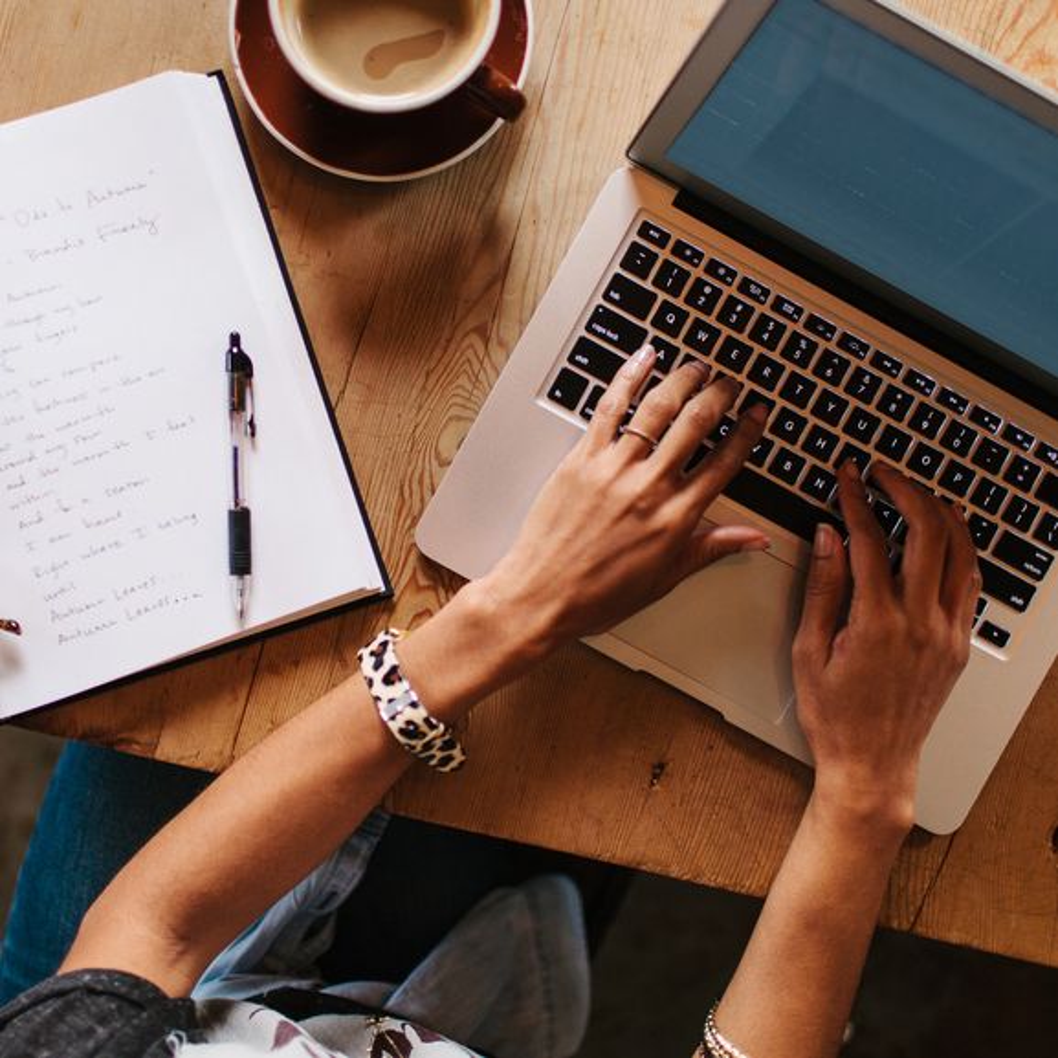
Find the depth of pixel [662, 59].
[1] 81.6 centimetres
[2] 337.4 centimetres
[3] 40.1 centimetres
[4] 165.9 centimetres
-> 1
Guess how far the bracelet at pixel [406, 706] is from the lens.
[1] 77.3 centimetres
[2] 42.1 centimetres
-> 1
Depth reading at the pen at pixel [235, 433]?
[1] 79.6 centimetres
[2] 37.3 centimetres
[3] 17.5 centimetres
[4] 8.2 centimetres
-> 1
